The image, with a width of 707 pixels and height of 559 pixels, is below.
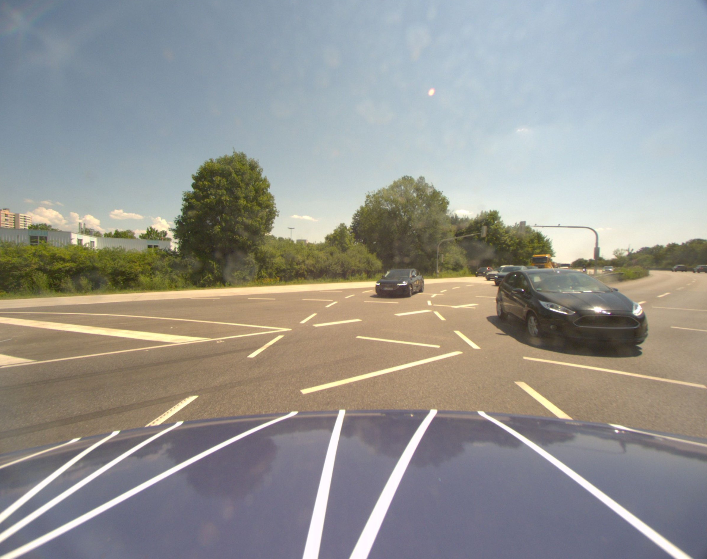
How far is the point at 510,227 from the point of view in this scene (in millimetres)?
52556

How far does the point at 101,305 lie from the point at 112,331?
7031 mm

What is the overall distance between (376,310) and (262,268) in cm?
2009

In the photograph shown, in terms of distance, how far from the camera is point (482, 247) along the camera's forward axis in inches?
2093

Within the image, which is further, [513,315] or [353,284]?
[353,284]

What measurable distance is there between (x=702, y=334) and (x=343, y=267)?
27.3 meters

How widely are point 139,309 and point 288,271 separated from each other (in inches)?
680

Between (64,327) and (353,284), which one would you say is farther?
(353,284)

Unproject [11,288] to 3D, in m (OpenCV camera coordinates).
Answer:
(-24.11, 0.61, 18.06)

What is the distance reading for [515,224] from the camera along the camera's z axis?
62856 mm

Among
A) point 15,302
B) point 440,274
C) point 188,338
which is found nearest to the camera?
point 188,338

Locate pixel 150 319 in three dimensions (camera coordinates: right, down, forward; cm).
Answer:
(-701, 136, 905)

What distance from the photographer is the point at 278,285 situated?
24.9 metres

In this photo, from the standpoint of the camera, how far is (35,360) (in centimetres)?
507

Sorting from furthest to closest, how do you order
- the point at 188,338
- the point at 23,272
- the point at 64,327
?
1. the point at 23,272
2. the point at 64,327
3. the point at 188,338

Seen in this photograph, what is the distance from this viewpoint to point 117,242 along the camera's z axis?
5102 centimetres

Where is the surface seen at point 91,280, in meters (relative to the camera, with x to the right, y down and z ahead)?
(-19.91, 0.09, 19.76)

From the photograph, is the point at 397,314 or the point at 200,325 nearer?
the point at 200,325

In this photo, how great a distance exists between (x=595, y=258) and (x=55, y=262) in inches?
1805

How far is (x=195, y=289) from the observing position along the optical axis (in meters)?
21.2

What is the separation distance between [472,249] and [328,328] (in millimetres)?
52794

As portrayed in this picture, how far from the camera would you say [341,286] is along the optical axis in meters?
23.4

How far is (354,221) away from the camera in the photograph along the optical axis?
2319 inches
